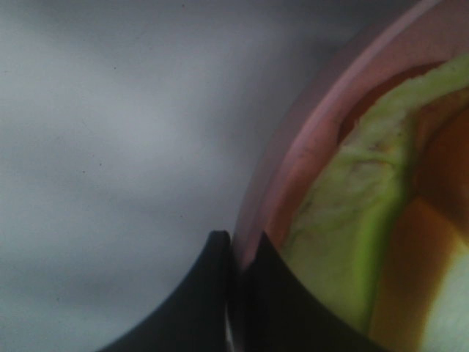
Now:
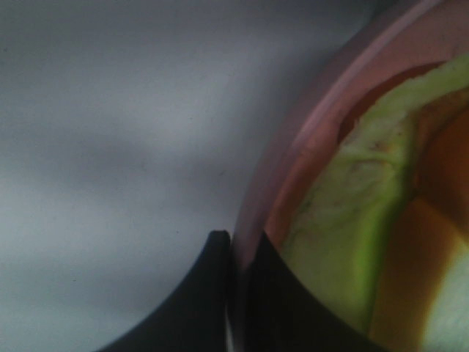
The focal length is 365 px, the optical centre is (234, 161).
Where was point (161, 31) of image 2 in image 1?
[302, 10]
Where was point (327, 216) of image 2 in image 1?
moved
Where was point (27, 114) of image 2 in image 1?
[185, 59]
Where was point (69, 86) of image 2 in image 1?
[223, 43]
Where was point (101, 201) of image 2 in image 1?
[219, 149]
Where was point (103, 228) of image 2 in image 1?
[214, 173]
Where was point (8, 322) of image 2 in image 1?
[120, 241]
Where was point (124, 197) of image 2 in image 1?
[236, 149]
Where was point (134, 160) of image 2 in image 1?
[252, 118]
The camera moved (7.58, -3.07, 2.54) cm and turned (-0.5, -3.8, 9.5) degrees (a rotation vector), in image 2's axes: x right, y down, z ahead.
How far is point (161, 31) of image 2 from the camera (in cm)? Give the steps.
Same point in image 1: (302, 10)
Lens distortion: small
With the camera's turn undone = (302, 10) rotated by (0.5, 3.8, -9.5) degrees = (301, -7)
Parallax in x = 301 - 161 = 140 px
Pixels from centre = 301 - 234 = 67 px
Depth = (focal length × move right - pixels from centre × move ahead) / parallax = (365 × 7.58 - 67 × 2.54) / 140 = (2766.7 - 170.18) / 140 = 2596.52 / 140 = 18.5 cm
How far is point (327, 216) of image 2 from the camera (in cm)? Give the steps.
Same point in image 1: it moved, so can't triangulate
Depth ≈ 11.6 cm
